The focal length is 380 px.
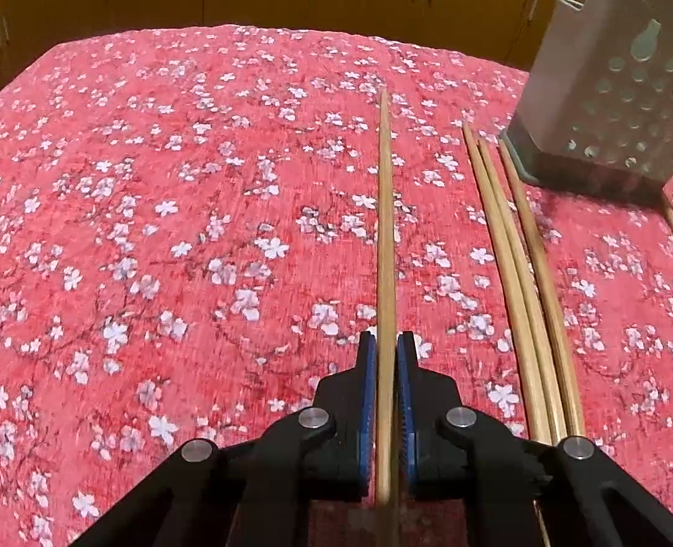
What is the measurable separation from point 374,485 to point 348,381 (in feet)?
0.140

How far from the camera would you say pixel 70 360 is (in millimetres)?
115

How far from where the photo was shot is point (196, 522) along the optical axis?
0.051 metres

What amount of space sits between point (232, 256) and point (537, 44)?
4.841 ft

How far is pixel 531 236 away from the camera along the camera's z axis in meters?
0.166

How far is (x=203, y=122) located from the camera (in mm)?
202

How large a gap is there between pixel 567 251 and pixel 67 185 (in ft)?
0.878

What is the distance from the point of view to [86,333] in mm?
122

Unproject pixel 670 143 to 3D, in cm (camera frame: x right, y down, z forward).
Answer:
(20.8, -8.0, 15.8)

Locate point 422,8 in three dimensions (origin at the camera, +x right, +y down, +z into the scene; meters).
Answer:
(0.263, -0.893, 1.026)

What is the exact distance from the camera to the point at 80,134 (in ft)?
0.625

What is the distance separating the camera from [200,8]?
3.350 ft

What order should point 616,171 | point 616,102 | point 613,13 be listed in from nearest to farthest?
point 613,13, point 616,102, point 616,171

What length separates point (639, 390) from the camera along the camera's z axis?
0.122 metres

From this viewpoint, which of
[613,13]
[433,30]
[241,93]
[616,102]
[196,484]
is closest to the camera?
[196,484]

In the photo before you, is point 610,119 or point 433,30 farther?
point 433,30

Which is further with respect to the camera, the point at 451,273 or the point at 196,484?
the point at 451,273

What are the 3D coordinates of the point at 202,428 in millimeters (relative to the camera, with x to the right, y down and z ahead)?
(-44, 50, 110)

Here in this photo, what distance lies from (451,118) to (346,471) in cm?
22.7

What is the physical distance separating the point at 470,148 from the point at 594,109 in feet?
0.259

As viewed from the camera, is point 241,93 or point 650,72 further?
point 241,93

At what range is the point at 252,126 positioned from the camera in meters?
0.201

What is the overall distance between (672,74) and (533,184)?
112 mm
